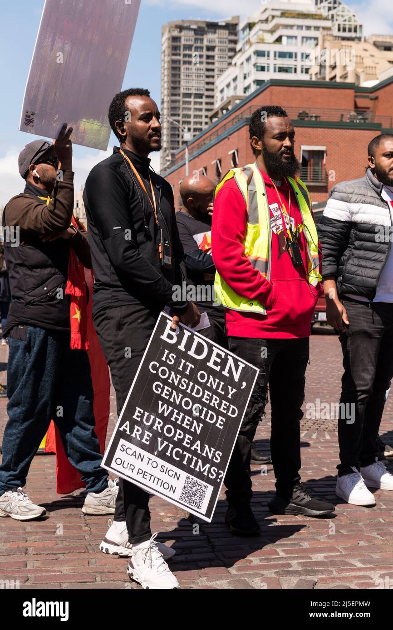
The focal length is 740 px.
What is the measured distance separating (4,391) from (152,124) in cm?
698

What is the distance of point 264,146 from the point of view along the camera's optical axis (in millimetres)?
4312

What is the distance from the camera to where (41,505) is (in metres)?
4.80

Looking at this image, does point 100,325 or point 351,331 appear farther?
point 351,331

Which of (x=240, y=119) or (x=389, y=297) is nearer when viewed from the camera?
(x=389, y=297)

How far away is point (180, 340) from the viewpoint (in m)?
3.61

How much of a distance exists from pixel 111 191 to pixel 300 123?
148ft

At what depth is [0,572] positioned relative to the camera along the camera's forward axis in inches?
139

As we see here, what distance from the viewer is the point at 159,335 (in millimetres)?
3518

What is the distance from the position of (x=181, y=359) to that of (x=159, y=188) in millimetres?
885

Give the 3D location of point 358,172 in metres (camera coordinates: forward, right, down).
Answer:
(47.59, 10.38, -9.18)

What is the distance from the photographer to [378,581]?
342 centimetres

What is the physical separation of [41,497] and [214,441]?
177cm

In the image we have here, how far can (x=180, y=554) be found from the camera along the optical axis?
3859 mm

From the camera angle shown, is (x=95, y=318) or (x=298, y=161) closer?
(x=95, y=318)

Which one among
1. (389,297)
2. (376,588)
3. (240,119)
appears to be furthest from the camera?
(240,119)

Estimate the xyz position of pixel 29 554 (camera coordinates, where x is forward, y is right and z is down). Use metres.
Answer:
(3.82, -0.86, 1.23)

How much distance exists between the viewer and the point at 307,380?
11.3 metres

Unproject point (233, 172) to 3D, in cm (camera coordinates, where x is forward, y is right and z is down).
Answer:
(430, 22, -83)

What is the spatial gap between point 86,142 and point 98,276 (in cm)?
87

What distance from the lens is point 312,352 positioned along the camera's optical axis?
16.4m

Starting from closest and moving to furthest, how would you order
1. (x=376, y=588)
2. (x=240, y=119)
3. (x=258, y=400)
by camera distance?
(x=376, y=588), (x=258, y=400), (x=240, y=119)

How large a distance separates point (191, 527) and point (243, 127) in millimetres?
47251
